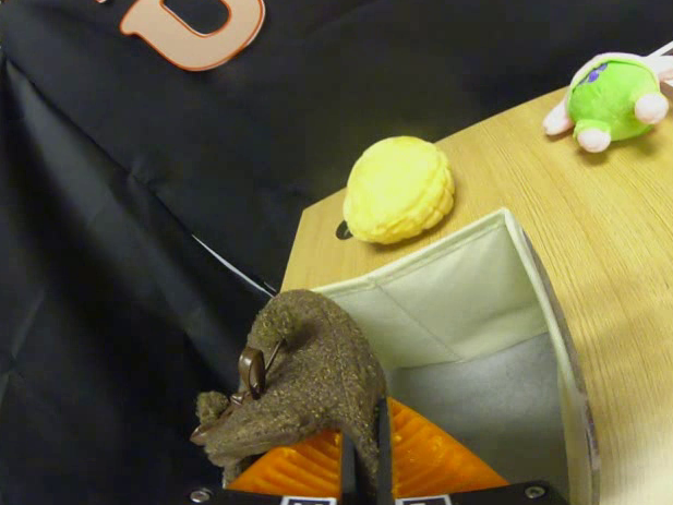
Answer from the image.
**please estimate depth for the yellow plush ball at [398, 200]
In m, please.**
Roughly 0.413 metres.

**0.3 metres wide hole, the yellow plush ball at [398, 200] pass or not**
Yes

